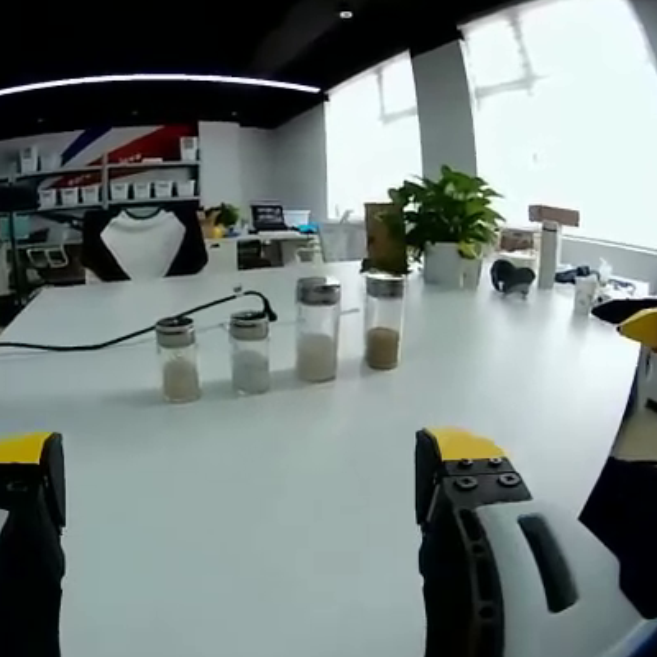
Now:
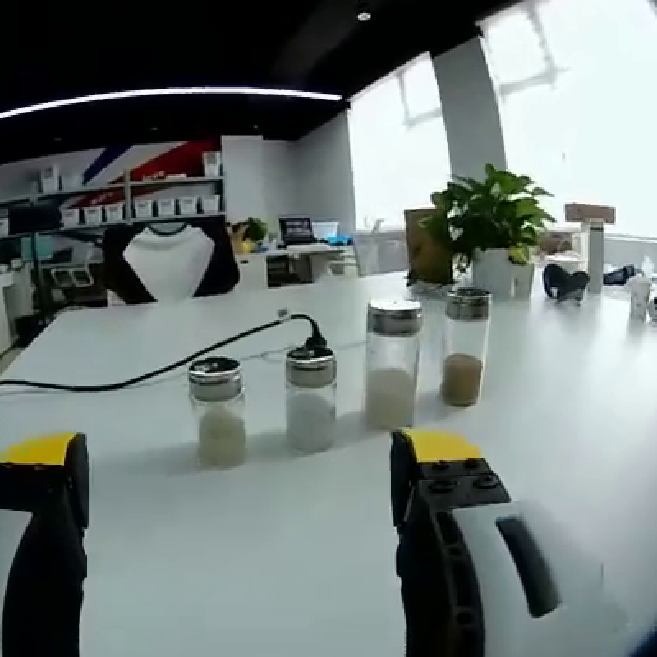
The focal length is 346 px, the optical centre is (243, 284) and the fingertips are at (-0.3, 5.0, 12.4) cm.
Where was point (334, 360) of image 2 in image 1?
[267, 322]
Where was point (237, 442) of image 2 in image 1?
[191, 381]
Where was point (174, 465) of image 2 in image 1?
[141, 402]
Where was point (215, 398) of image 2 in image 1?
[175, 345]
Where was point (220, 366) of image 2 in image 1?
[179, 322]
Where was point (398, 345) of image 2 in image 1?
[322, 314]
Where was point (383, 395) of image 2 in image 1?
[311, 354]
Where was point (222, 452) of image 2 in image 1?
[179, 388]
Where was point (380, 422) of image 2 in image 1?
[309, 376]
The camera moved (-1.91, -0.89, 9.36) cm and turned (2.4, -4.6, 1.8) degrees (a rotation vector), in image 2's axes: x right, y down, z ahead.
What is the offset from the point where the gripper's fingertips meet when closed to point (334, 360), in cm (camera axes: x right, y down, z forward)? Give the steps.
In image 1: (267, 322)
Lens distortion: too large to triangulate
Estimated depth: about 28.0 cm
Right of the camera: about 7.7 cm
Down from the camera: about 6.4 cm
From the fingertips = (right, down, depth) - fingertips = (7.7, 6.4, 28.0) - (-0.3, 5.0, 12.4) = (8.0, 1.4, 15.6) cm
Between the fingers? no
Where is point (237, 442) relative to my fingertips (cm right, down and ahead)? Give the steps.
In image 1: (191, 381)
Lens distortion: too large to triangulate
Estimated depth: about 27.0 cm
Right of the camera: about -0.5 cm
Down from the camera: about 13.4 cm
From the fingertips = (right, down, depth) - fingertips = (-0.5, 13.4, 27.0) - (-0.3, 5.0, 12.4) = (-0.2, 8.4, 14.6) cm
Between the fingers? no
